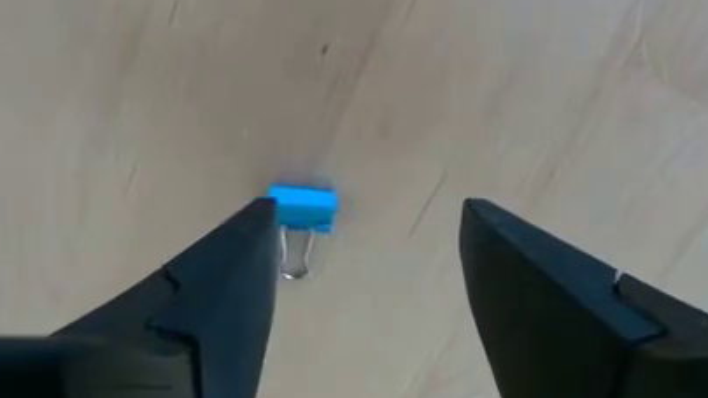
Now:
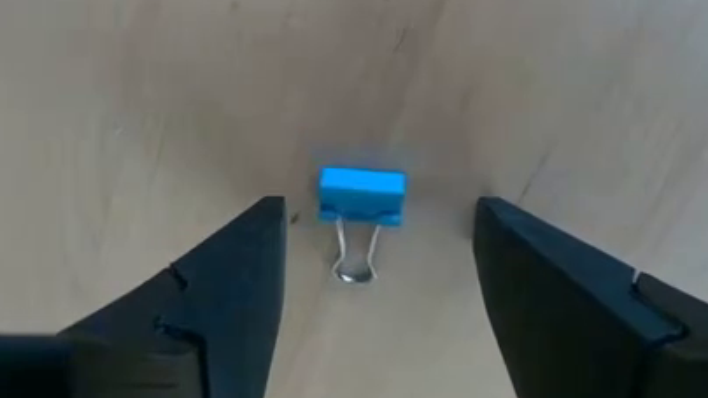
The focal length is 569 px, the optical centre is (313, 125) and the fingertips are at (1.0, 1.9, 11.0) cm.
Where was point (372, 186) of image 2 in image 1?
[309, 201]
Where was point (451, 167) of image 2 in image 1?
[371, 182]
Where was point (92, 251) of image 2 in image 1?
[66, 259]
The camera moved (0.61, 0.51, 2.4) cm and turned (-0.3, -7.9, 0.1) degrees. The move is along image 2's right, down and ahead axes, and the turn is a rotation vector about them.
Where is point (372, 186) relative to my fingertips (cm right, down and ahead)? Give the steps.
Match in image 1: (309, 201)
Lens distortion: small, but the point shifts too little to triangulate reliably
Depth by eye ~ 10.6 cm
Right of the camera = (x - centre x) * depth / focal length = (372 - 313) * 10.6 / 569 = 1.1 cm
Down from the camera = (y - centre y) * depth / focal length = (186 - 125) * 10.6 / 569 = 1.1 cm
From the fingertips = (right, down, depth) - fingertips = (1.1, 1.1, 10.6) - (1.0, 1.9, 11.0) = (0.1, -0.8, -0.4) cm
If I closed now, would that point be between the fingertips? yes
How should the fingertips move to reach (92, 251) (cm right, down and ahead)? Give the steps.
Match in image 1: (66, 259)
Lens distortion: small
Corrected for the turn = (66, 259) rotated by (0.3, 7.9, -0.1) degrees = (155, 250)
Parallax in x = 155 - 92 = 63 px
Pixels from centre = 155 - 313 = -158 px
Depth = (focal length * move right - pixels from centre * move ahead) / parallax = (569 * 0.61 - (-158) * 2.4) / 63 = (347.09 - (-379.2)) / 63 = 726.29 / 63 = 11.5 cm
Right of the camera = (x - centre x) * depth / focal length = (92 - 313) * 11.5 / 569 = -4.5 cm
Down from the camera = (y - centre y) * depth / focal length = (251 - 125) * 11.5 / 569 = 2.5 cm
From the fingertips = (right, down, depth) - fingertips = (-4.5, 2.5, 11.5) - (1.0, 1.9, 11.0) = (-5.5, 0.6, 0.5) cm
If I closed now, would that point be between the fingertips? no
